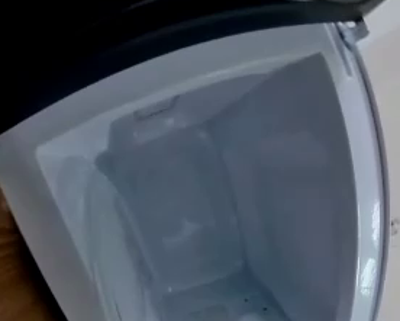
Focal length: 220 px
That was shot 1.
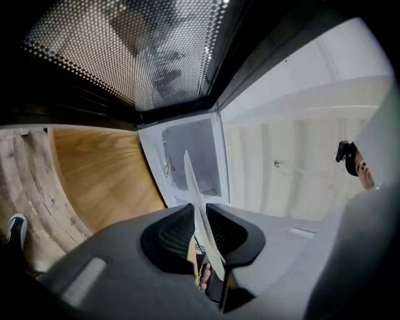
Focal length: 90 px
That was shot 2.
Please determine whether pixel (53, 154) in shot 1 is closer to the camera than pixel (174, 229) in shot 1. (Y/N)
Y
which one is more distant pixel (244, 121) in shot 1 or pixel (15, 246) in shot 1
Pixel (244, 121) in shot 1, by depth.
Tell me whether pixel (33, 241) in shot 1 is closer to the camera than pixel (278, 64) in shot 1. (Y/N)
Y
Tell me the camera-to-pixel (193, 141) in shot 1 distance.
It's 378 mm away.
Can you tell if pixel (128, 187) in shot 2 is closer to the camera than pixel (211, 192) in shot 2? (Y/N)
Y
